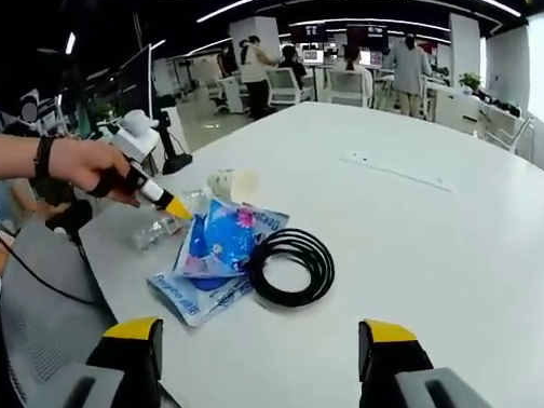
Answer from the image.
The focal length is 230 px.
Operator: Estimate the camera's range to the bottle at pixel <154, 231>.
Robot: Approx. 40.0 centimeters.
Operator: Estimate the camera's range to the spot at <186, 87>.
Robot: Approx. 451.6 centimeters.
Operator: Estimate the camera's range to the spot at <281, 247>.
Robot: Approx. 32.9 centimeters.
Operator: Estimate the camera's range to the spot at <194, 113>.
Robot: Approx. 441.9 centimeters.
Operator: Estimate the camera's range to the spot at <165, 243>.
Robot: Approx. 37.2 centimeters.
